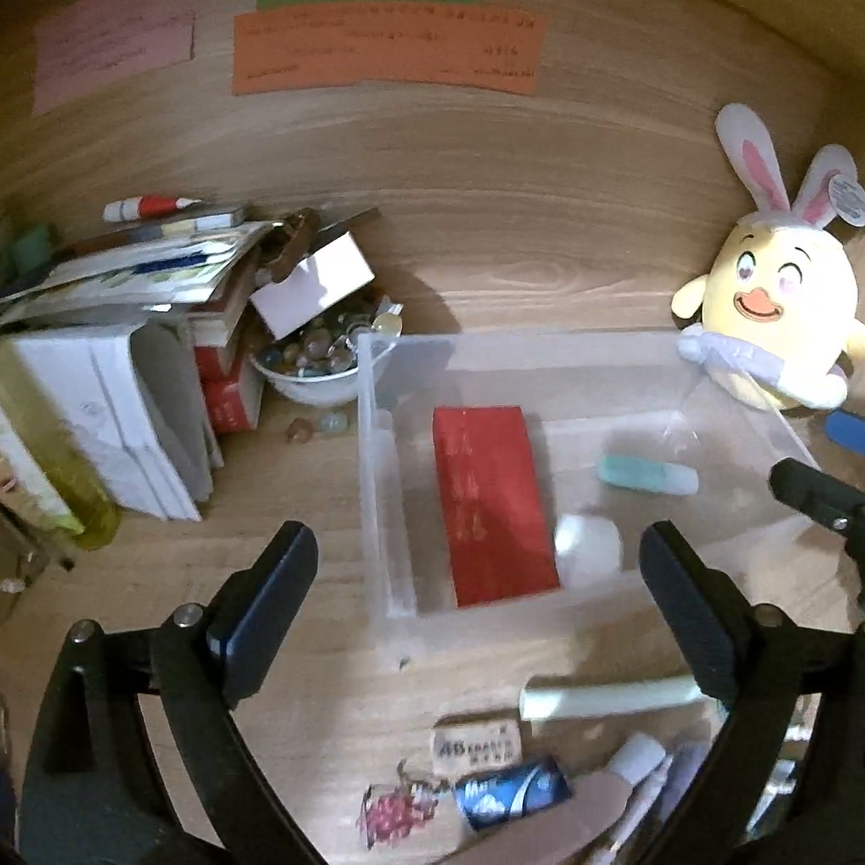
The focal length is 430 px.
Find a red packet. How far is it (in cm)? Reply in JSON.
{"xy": [500, 542], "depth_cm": 21.7}
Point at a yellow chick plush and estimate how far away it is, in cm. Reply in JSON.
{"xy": [779, 292], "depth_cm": 27.8}
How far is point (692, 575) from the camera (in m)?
0.081
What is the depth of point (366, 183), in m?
0.268
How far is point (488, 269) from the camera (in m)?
0.341
